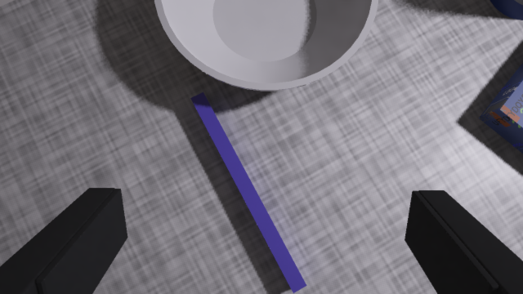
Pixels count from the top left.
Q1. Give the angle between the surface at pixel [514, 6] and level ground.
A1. 90°

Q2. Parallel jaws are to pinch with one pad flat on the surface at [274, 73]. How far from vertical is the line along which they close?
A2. 42°

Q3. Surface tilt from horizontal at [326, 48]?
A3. 44°

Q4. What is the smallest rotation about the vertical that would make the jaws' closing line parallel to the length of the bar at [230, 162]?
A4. 61°

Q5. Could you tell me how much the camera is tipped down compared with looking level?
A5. 79°

